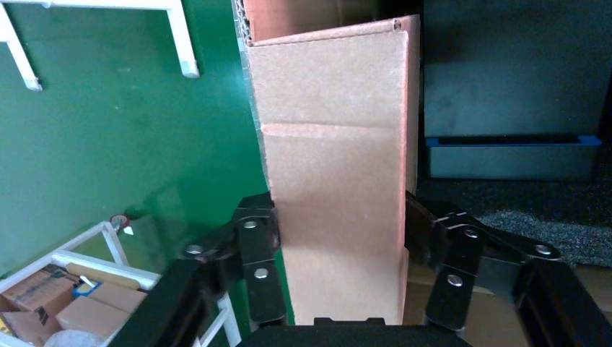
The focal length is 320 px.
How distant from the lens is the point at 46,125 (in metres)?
1.638

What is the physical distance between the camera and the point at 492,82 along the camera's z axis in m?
0.332

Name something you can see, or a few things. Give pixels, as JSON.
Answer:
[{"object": "small cardboard box", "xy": [336, 188]}]

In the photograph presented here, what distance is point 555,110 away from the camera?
1.047 ft

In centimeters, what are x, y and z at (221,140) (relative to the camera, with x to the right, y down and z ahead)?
(-34.3, -14.7, 125.8)

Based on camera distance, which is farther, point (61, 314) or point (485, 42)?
point (61, 314)

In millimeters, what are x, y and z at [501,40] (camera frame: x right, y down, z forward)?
(197, -138, 315)

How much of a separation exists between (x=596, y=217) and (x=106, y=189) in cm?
200.2

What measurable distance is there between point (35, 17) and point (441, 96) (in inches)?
66.40

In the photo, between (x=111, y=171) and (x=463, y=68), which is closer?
(x=463, y=68)

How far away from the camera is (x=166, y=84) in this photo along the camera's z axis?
121.7 centimetres

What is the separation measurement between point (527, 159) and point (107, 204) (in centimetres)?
203.1

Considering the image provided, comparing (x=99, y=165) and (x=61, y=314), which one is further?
(x=99, y=165)

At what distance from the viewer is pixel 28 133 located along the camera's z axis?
173.4 cm

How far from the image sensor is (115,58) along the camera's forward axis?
1246 mm

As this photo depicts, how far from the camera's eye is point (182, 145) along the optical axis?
53.12 inches

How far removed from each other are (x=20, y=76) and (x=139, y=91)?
2.471ft

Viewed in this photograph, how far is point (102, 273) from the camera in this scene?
1.238 meters
